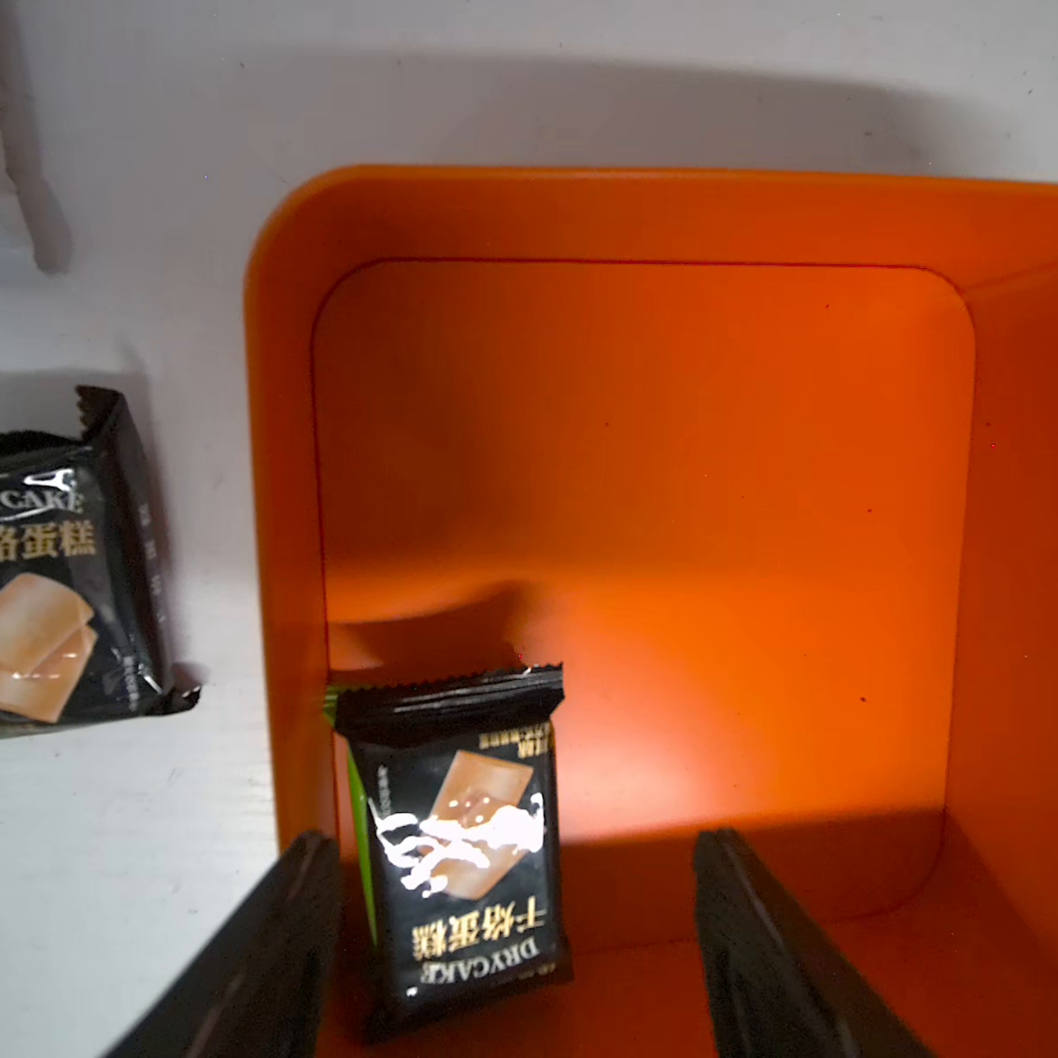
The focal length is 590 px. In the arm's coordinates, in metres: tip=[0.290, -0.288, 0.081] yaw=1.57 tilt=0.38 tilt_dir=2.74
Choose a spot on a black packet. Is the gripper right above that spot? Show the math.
Black packet: pixel (37, 568)
Going straight down, the gripper lands at: (496, 741)
Offset right in the image ~ -0.100 m
Offset up in the image ~ 0.035 m
Image right, in the arm's axes = (cos(yaw), sin(yaw)) = (cos(1.57), sin(1.57)) = (0.001, 1.000)
Image up, in the arm's axes = (-sin(yaw), cos(yaw)) = (-1.000, 0.001)
Move = offset right * image right + offset up * image up = -0.100 * (0.001, 1.000) + 0.035 * (-1.000, 0.001) = (-0.035, -0.100) m
New position = tip + move = (0.290, -0.288) + (-0.035, -0.100) = (0.255, -0.388) m
Length of the move = sqrt((-0.035)**2 + (-0.100)**2) = 0.106 m
Lined up (within 0.02 m)? 0.106 >= 0.02, so no
